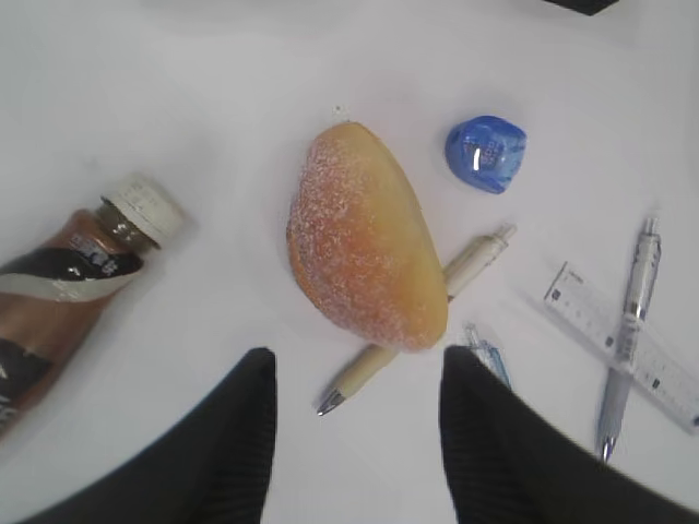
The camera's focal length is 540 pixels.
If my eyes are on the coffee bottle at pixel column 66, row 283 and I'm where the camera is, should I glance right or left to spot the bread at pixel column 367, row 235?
right
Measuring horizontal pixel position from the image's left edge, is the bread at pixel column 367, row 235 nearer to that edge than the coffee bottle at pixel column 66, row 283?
no
